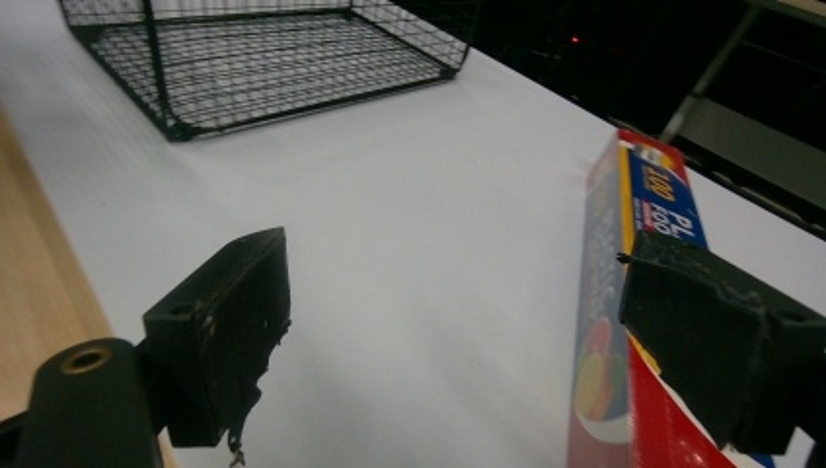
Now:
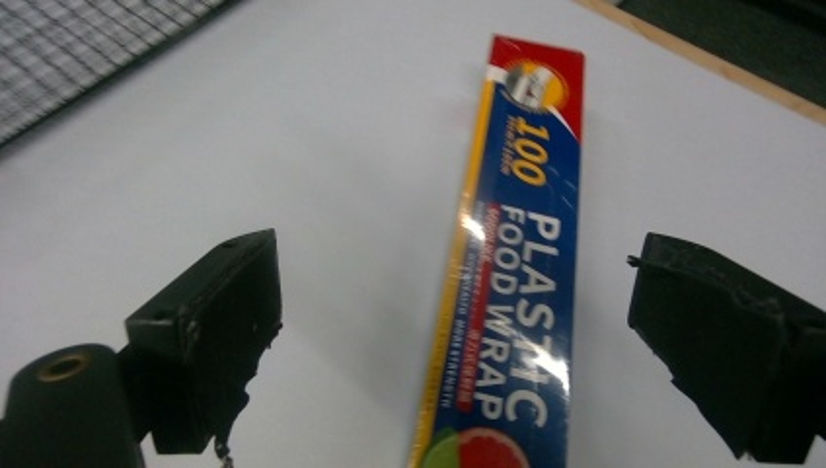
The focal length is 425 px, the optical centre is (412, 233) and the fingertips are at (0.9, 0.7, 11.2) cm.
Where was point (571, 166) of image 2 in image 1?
[688, 197]
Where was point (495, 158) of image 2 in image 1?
[639, 183]
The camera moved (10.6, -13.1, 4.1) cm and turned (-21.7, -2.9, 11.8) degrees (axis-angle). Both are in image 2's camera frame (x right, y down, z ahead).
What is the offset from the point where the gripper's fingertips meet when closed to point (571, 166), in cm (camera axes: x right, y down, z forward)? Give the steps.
Match in image 1: (688, 197)
Lens distortion: small
With the camera's turn undone = (688, 197) rotated by (21.7, 2.9, -11.8) degrees = (729, -56)
Disparity in y = -56 − 166 = -222 px
Pixels from centre = -56 − 233 = -289 px
Depth = (focal length × move down − pixels from centre × move ahead) ÷ disparity = (425 × (-13.1) − (-289) × 4.1) ÷ (-222) = (-5567.5 − (-1184.9)) ÷ (-222) = -4382.6 ÷ (-222) = 19.7 cm
Right of the camera = (x − centre x) × depth ÷ focal length = (571 − 412) × 19.7 ÷ 425 = 7.4 cm
Down from the camera = (y − centre y) × depth ÷ focal length = (166 − 233) × 19.7 ÷ 425 = -3.1 cm
Offset = (right, down, depth) − fingertips = (7.4, -3.1, 19.7) − (0.9, 0.7, 11.2) = (6.5, -3.8, 8.5) cm
Between the fingers? no
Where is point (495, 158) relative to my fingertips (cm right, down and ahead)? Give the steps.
Match in image 1: (639, 183)
Lens distortion: small
With the camera's turn undone = (639, 183) rotated by (21.7, 2.9, -11.8) degrees = (670, -61)
Disparity in y = -61 − 158 = -219 px
Pixels from centre = -61 − 233 = -294 px
Depth = (focal length × move down − pixels from centre × move ahead) ÷ disparity = (425 × (-13.1) − (-294) × 4.1) ÷ (-219) = (-5567.5 − (-1205.4)) ÷ (-219) = -4362.1 ÷ (-219) = 19.9 cm
Right of the camera = (x − centre x) × depth ÷ focal length = (495 − 412) × 19.9 ÷ 425 = 3.9 cm
Down from the camera = (y − centre y) × depth ÷ focal length = (158 − 233) × 19.9 ÷ 425 = -3.5 cm
Offset = (right, down, depth) − fingertips = (3.9, -3.5, 19.9) − (0.9, 0.7, 11.2) = (3.0, -4.2, 8.7) cm
Between the fingers? no
